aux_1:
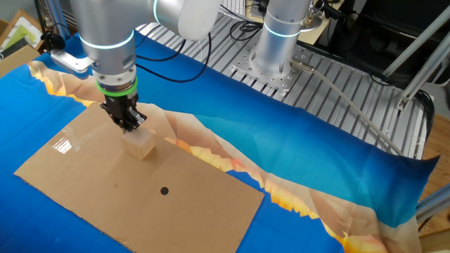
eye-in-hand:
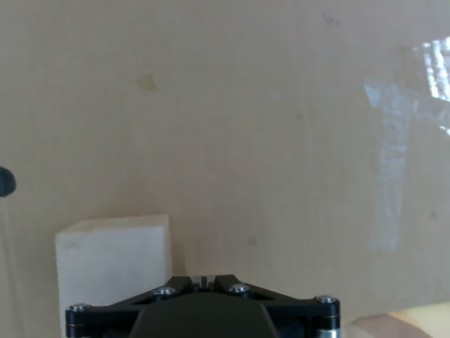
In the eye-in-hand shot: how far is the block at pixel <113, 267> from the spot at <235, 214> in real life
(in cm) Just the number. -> 10.8
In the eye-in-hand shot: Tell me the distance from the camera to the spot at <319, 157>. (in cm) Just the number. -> 30.7
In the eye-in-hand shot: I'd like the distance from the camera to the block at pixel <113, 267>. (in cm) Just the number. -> 21.6
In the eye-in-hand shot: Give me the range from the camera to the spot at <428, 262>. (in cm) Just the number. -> 31.3
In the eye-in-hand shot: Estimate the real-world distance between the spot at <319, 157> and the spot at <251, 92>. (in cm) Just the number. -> 6.7
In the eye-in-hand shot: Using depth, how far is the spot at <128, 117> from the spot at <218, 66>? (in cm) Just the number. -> 7.2
